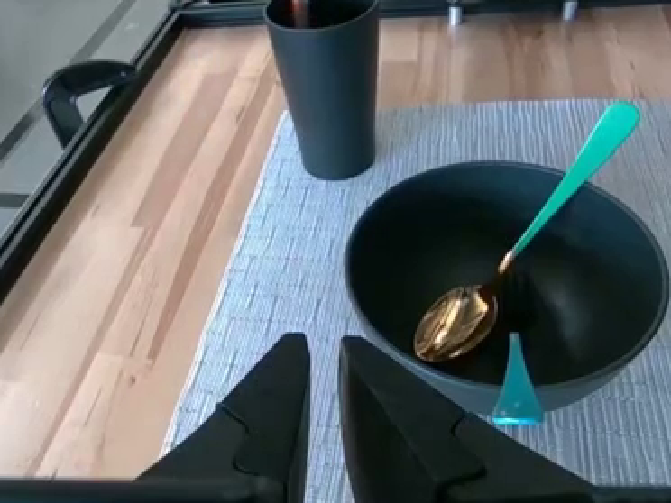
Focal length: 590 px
From the camera's viewpoint, the farther of the teal-handled spoon at x=570, y=182 and the spot at pixel x=208, y=332 is the spot at pixel x=208, y=332.
Measured from the camera, the farther of the spot at pixel x=471, y=402 and the spot at pixel x=147, y=341 is the spot at pixel x=147, y=341.
Judging by eye, the spot at pixel x=320, y=276 is 41.8 cm from the camera.
